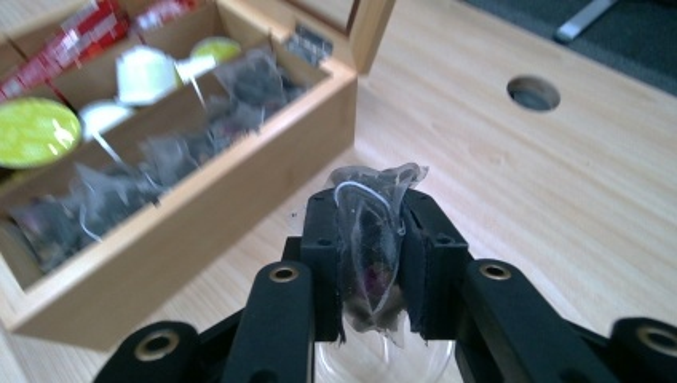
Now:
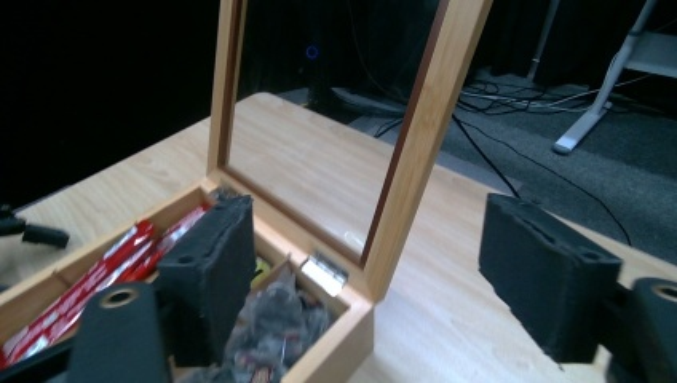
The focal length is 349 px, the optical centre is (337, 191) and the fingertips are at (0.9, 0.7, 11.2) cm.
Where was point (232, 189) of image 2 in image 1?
out of view
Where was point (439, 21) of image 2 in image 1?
out of view
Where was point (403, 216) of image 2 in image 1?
out of view
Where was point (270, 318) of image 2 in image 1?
[249, 81]
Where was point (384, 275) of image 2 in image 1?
[369, 47]
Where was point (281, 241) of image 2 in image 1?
[262, 20]
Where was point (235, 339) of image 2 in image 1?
[213, 111]
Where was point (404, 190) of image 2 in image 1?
out of view
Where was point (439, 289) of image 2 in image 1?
[424, 99]
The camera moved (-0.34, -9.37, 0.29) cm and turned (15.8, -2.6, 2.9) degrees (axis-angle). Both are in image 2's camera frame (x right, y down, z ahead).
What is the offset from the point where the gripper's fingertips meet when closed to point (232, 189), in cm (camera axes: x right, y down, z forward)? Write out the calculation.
In image 1: out of view, so can't triangulate
Estimated depth ≈ 33.7 cm
Right of the camera = (x - centre x) · depth / focal length = (232 - 337) · 33.7 / 349 = -10.1 cm
Down from the camera = (y - centre y) · depth / focal length = (189 - 191) · 33.7 / 349 = -0.2 cm
From the fingertips = (right, down, depth) - fingertips = (-10.1, -0.2, 33.7) - (0.9, 0.7, 11.2) = (-11.0, -0.9, 22.5) cm
Between the fingers? no
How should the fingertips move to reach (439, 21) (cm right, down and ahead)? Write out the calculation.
In image 1: out of view, so can't triangulate
Estimated depth ≈ 18.4 cm
Right of the camera = (x - centre x) · depth / focal length = (439 - 337) · 18.4 / 349 = 5.4 cm
Down from the camera = (y - centre y) · depth / focal length = (21 - 191) · 18.4 / 349 = -9.0 cm
From the fingertips = (right, down, depth) - fingertips = (5.4, -9.0, 18.4) - (0.9, 0.7, 11.2) = (4.5, -9.7, 7.2) cm
Between the fingers? no
